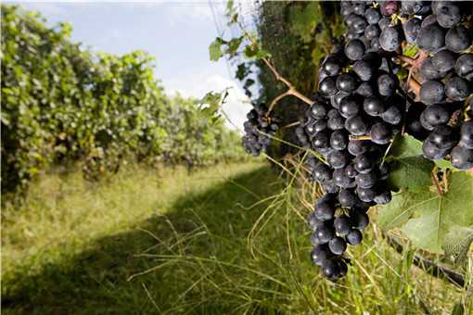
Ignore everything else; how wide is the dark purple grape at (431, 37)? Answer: Around 0.016 meters, I'd say.
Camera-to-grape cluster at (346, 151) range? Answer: It's about 0.286 meters away.
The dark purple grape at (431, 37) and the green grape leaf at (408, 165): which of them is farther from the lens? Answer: The green grape leaf is further.
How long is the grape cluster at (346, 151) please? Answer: Best guess, 0.146 meters.
